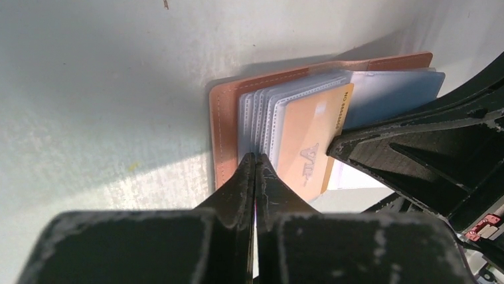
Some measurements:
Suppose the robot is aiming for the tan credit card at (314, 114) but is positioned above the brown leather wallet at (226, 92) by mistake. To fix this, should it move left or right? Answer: Right.
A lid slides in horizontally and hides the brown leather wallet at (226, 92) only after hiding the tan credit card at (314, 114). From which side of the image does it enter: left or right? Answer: Right.
